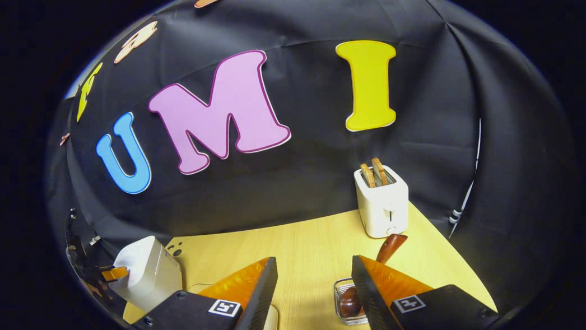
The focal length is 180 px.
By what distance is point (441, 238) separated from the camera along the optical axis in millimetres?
318

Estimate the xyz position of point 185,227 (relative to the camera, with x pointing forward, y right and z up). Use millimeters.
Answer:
(619, -459, -281)

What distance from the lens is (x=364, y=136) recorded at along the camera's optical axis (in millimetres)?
505

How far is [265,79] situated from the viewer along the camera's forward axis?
396mm

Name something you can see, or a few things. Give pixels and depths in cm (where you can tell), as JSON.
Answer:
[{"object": "spoon", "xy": [389, 246], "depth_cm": 20.8}, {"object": "white toaster", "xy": [382, 203], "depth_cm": 39.1}, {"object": "cooker", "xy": [148, 271]}, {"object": "wooden table", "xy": [305, 245], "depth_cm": 50.0}, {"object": "chopstick holder", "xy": [349, 303], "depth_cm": 20.0}]

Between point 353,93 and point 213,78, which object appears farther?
point 353,93

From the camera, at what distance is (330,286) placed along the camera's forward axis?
0.322m

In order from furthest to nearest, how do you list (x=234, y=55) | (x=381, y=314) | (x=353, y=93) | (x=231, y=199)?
1. (x=231, y=199)
2. (x=353, y=93)
3. (x=234, y=55)
4. (x=381, y=314)

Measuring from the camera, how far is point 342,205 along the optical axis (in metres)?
0.615

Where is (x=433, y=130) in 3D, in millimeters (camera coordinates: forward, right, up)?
(444, 447, 142)

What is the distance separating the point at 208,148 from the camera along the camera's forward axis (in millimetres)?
459

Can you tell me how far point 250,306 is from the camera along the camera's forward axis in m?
0.065

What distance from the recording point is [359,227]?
0.507m

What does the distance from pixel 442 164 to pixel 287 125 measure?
0.532 metres

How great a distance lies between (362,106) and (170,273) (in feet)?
2.592

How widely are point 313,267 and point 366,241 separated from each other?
17.3 cm

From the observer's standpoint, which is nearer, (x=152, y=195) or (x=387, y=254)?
(x=387, y=254)

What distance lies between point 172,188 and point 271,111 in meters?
0.430
